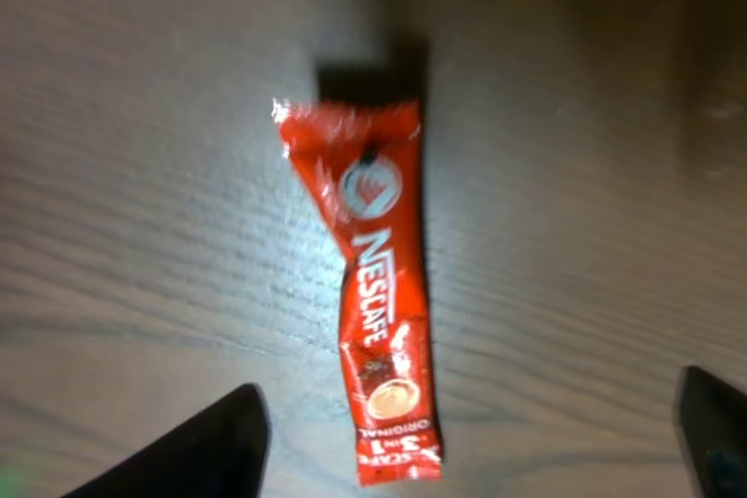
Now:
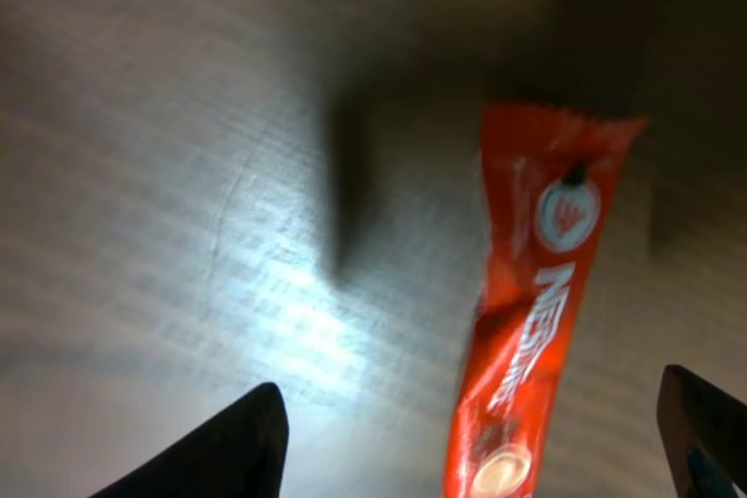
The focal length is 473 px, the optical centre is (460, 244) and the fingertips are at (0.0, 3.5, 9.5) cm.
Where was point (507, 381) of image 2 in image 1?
[369, 322]
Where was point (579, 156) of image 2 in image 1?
[368, 135]
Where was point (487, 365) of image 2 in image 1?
[350, 309]
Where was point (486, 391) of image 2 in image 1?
[358, 330]
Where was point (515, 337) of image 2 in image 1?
[356, 287]
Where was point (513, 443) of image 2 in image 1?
[400, 372]
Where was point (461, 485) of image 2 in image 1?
[364, 406]
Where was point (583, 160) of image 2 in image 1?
[372, 143]
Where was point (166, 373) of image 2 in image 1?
[122, 331]
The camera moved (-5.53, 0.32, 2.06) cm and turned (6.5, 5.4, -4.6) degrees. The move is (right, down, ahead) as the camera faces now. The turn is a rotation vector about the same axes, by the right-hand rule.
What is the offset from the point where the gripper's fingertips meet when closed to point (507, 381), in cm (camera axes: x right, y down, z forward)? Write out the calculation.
In image 1: (369, 322)
Lens distortion: small
Corrected for the turn = (369, 322) rotated by (-6.5, -5.4, 4.6) degrees = (310, 371)
Disparity in x = 310 - 507 = -197 px
Pixels from centre = 310 - 460 = -150 px
Depth = (focal length * move right - pixels from centre * move ahead) / disparity = (473 * (-5.53) - (-150) * 2.06) / (-197) = (-2615.69 - (-309)) / (-197) = -2306.69 / (-197) = 11.7 cm
Right of the camera = (x - centre x) * depth / focal length = (507 - 460) * 11.7 / 473 = 1.2 cm
Down from the camera = (y - centre y) * depth / focal length = (381 - 244) * 11.7 / 473 = 3.4 cm
Offset = (right, down, depth) - fingertips = (1.2, 3.4, 11.7) - (0.0, 3.5, 9.5) = (1.2, -0.1, 2.2) cm
Between the fingers? no
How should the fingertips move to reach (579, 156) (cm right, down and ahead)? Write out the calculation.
In image 1: (368, 135)
Lens distortion: small
Corrected for the turn = (368, 135) rotated by (-6.5, -5.4, 4.6) degrees = (330, 180)
Disparity in x = 330 - 579 = -249 px
Pixels from centre = 330 - 460 = -130 px
Depth = (focal length * move right - pixels from centre * move ahead) / disparity = (473 * (-5.53) - (-130) * 2.06) / (-249) = (-2615.69 - (-267.8)) / (-249) = -2347.89 / (-249) = 9.4 cm
Right of the camera = (x - centre x) * depth / focal length = (579 - 460) * 9.4 / 473 = 2.4 cm
Down from the camera = (y - centre y) * depth / focal length = (156 - 244) * 9.4 / 473 = -1.7 cm
Offset = (right, down, depth) - fingertips = (2.4, -1.7, 9.4) - (0.0, 3.5, 9.5) = (2.4, -5.2, -0.1) cm
Between the fingers? no
